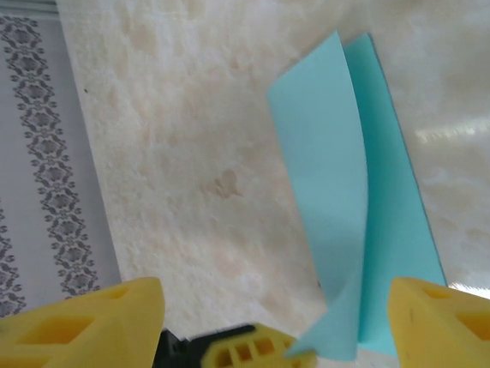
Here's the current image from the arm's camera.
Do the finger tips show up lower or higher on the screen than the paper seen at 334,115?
Lower
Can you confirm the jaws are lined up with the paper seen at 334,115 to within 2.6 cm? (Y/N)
N
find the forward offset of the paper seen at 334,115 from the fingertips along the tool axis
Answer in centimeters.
Approx. 13.3 cm
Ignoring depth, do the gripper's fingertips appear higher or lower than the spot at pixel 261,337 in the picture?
Higher
